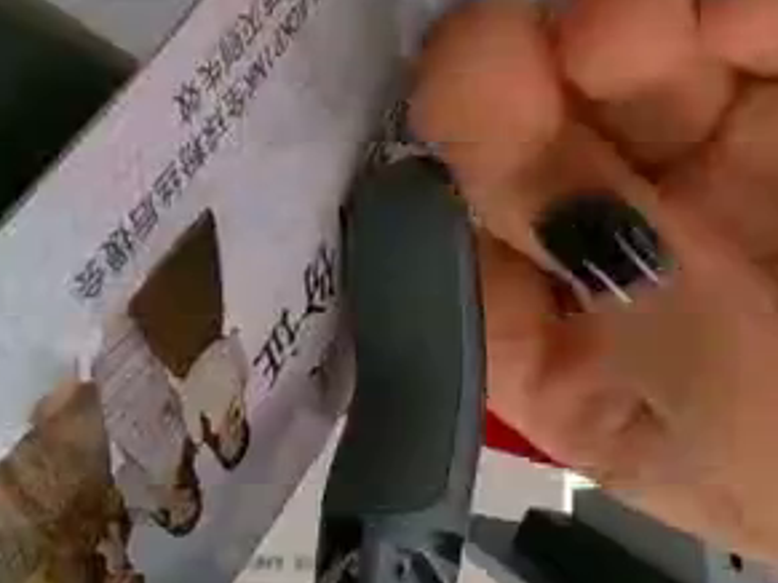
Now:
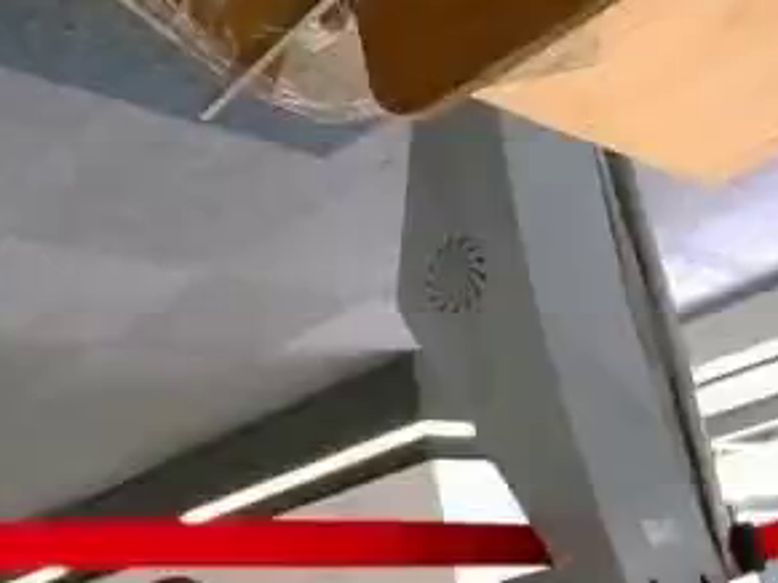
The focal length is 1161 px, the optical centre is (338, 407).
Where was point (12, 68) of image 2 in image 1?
out of view
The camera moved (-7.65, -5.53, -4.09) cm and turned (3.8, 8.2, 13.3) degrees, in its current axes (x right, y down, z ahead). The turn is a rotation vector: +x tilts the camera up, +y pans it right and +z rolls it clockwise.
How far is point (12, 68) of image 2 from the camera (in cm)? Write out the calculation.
In image 1: out of view, so can't triangulate
Estimated depth ≈ 163.2 cm
